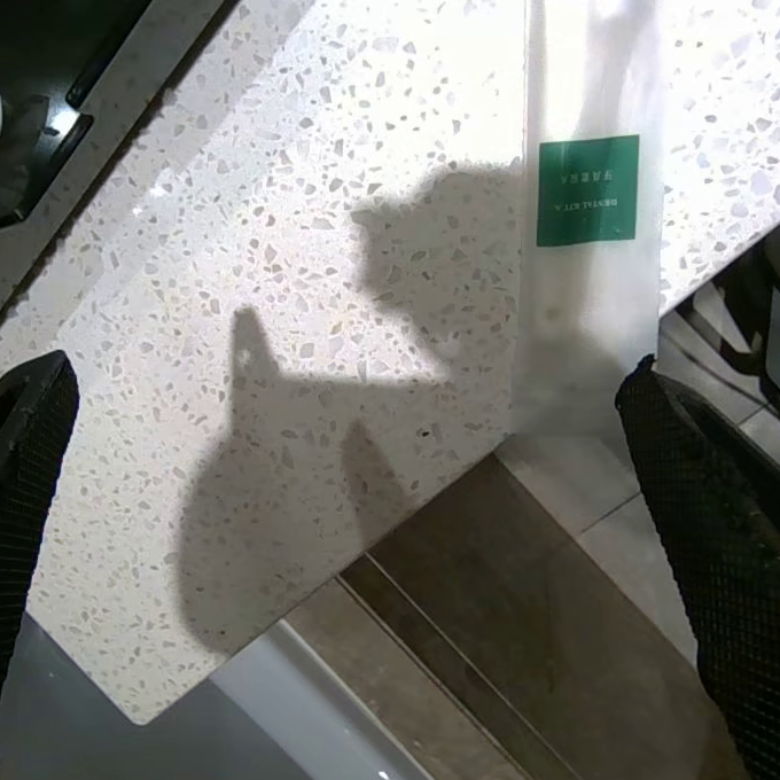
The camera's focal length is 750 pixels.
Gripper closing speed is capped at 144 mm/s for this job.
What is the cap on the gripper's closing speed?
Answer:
The gripper's closing speed is capped at 144 mm/s.
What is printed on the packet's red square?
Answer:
The square is green; it reads "Dental Kit".
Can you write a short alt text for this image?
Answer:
A clear packet lies over the edge of a pale stone counter between two black gripper fingers.
How wide is the green label seen at (585, 195), so I know how far to open the claw? Give it in centimeters. Roughly is fine. Reply in plain English.
Answer:
Best guess: 3 centimetres.
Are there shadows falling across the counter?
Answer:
Yes, dark shadows fall across the countertop.
